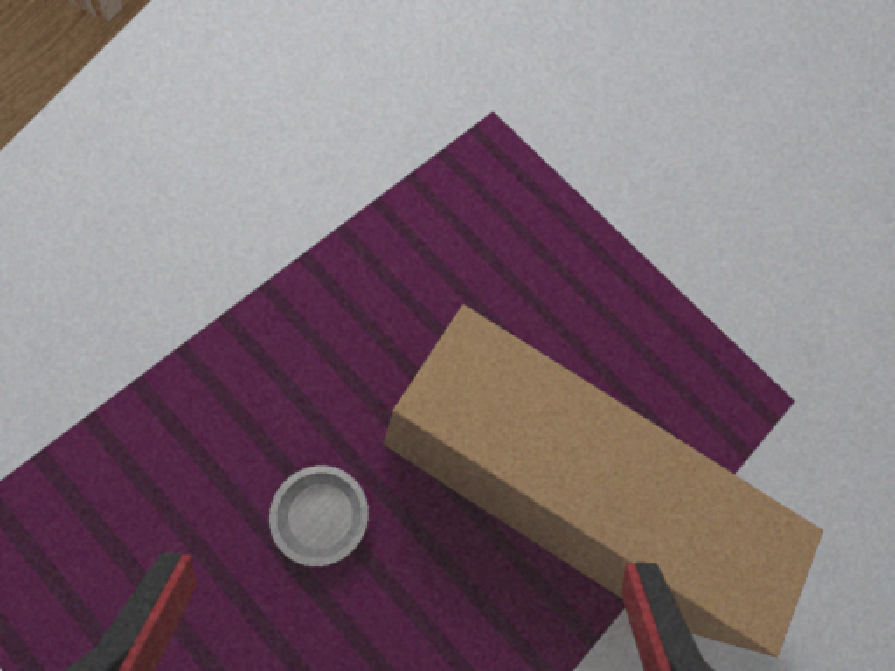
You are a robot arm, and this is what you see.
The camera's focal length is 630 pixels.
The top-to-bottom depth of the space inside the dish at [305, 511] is 0.019 m.
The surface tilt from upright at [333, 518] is 90 degrees.
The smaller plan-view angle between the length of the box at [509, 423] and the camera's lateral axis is 32 degrees.
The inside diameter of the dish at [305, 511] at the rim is 0.057 m.
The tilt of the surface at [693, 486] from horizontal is 0 degrees.
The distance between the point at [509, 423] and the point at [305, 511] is 0.180 m.
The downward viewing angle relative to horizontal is 70 degrees.
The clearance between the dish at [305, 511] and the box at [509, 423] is 0.034 m.
